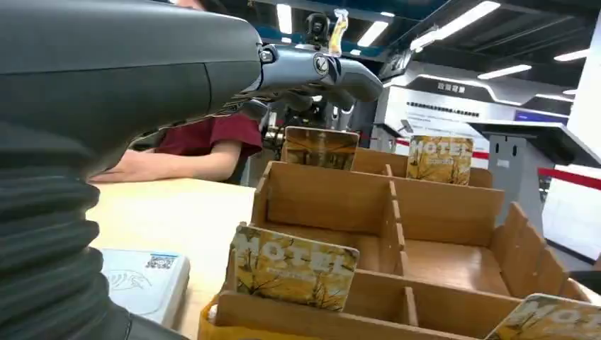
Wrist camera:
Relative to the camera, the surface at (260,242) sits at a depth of 13.0 cm.
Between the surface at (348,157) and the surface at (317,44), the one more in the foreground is the surface at (348,157).
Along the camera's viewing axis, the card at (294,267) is 13.3 cm out.
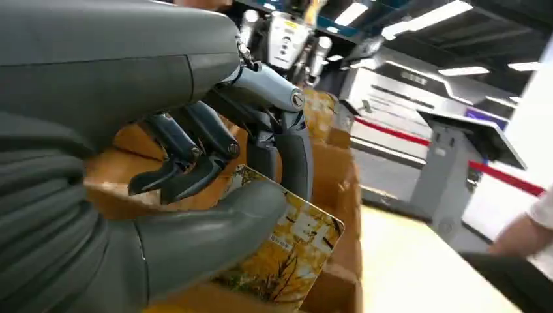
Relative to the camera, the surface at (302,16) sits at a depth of 192.5 cm.
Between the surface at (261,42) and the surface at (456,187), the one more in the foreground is the surface at (456,187).
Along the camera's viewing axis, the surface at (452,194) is 127.3 cm out.
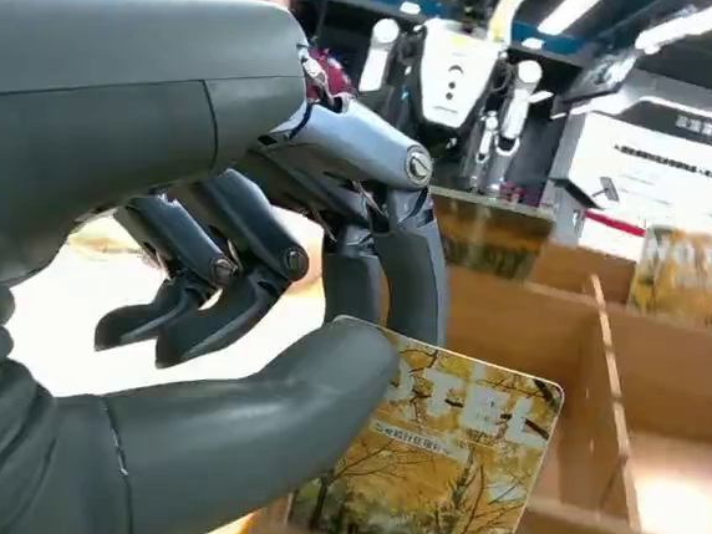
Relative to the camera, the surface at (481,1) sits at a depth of 192.3 cm.
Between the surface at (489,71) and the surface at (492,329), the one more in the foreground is the surface at (492,329).
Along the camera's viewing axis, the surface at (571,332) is 21.6 cm out.
